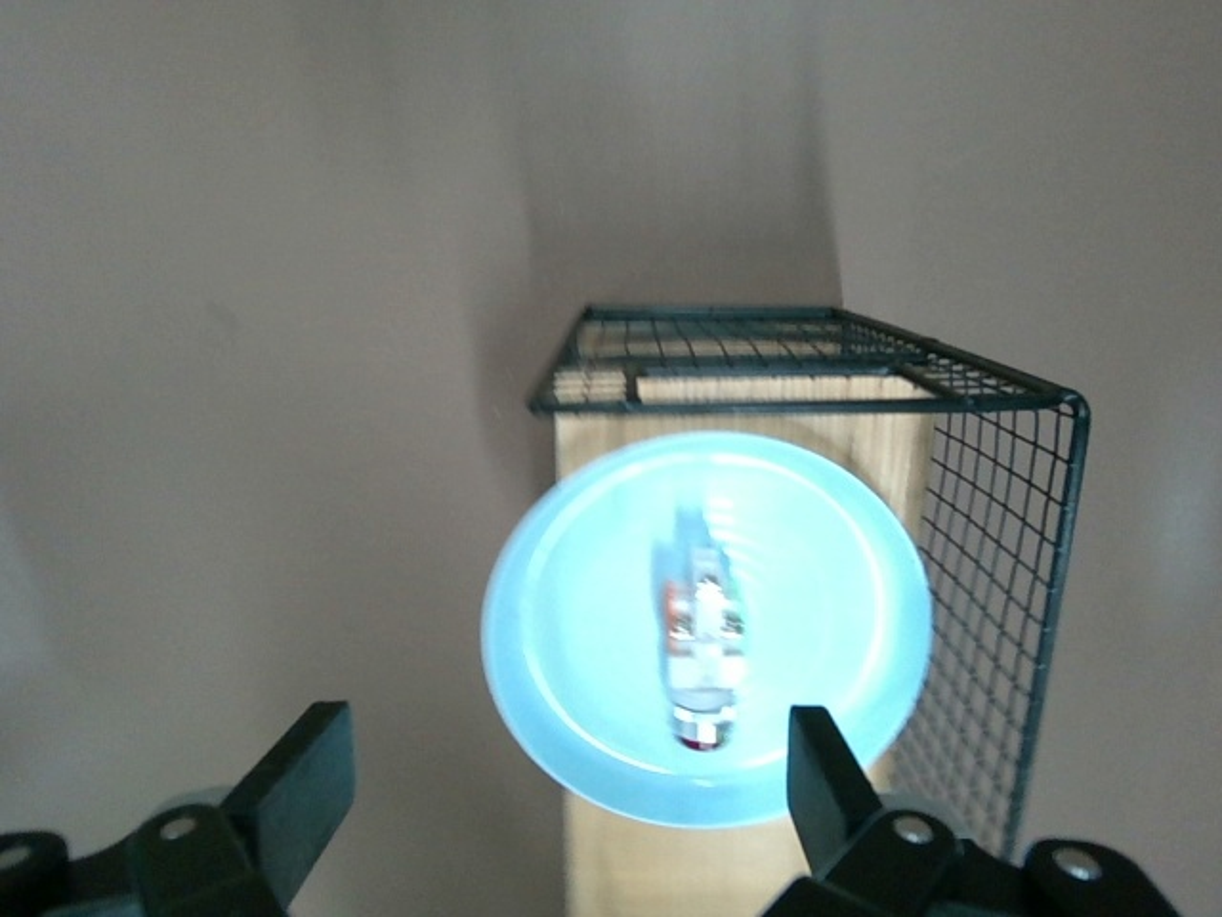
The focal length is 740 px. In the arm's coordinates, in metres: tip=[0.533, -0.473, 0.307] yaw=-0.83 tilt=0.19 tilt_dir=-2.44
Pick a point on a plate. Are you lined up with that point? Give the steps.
Plate: at (825, 568)
Spot straight below the gripper: (594, 521)
Error right in the image: about 0.097 m
Error up in the image: about -0.023 m
Image right, in the arm's axes = (cos(yaw), sin(yaw)) = (cos(-0.83), sin(-0.83)) = (0.675, -0.738)
Image up, in the arm's axes = (-sin(yaw), cos(yaw)) = (0.738, 0.675)
Move = error right * image right + error up * image up = 0.097 * (0.675, -0.738) + (-0.023) * (0.738, 0.675) = (0.049, -0.087) m
New position = tip + move = (0.533, -0.473) + (0.049, -0.087) = (0.582, -0.560) m
Distance to move = sqrt(0.049^2 + (-0.087)^2) = 0.100 m
Lined up (within 0.02 m)? 0.100 >= 0.02, so no
